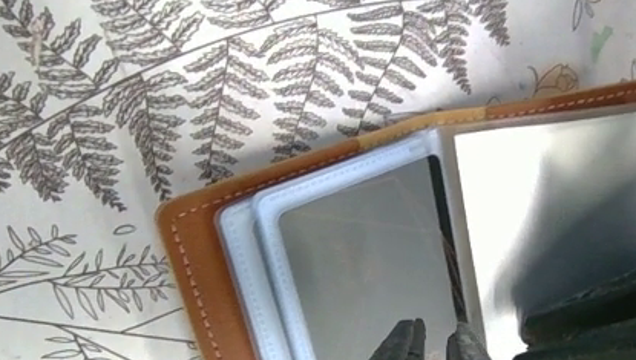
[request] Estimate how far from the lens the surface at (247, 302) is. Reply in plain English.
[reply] The camera is 17.4 cm from the surface at (247, 302).
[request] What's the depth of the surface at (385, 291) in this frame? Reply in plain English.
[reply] That's 19.2 cm.
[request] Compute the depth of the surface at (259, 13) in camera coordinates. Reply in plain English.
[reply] About 18.1 cm.
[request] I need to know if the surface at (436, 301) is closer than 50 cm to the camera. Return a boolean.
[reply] True
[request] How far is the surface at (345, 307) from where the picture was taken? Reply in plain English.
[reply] Around 18.7 cm.
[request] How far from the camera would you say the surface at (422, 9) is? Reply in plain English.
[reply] 19.3 cm from the camera.
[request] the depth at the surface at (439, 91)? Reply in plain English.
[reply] That's 19.9 cm.
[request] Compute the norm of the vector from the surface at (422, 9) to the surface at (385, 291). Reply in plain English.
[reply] Around 8.2 cm, point to point.
